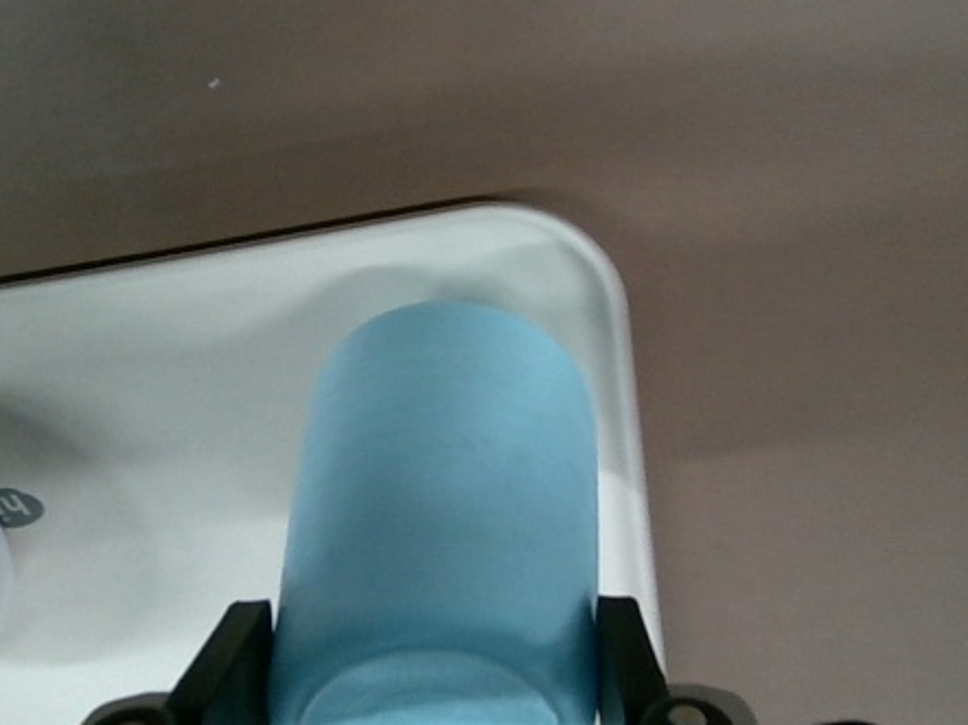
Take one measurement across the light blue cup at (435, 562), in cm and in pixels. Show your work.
Physical size ≈ 5.7 cm
Opposite edges: (283, 560), (598, 565)
Size in pixels = √((598 − 283)² + (565 − 560)²) = 315 px
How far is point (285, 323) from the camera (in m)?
0.237
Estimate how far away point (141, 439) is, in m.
0.256
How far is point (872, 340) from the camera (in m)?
0.248
